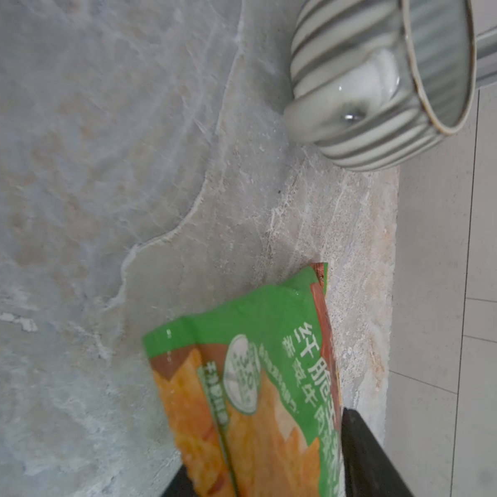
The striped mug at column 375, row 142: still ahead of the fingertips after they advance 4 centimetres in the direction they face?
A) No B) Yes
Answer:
B) Yes
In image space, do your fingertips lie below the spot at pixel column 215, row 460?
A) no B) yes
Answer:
A) no
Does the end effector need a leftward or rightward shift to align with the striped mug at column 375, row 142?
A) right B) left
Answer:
A) right
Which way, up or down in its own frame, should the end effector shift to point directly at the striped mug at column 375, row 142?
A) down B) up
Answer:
B) up
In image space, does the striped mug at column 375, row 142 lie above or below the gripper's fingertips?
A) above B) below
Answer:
A) above
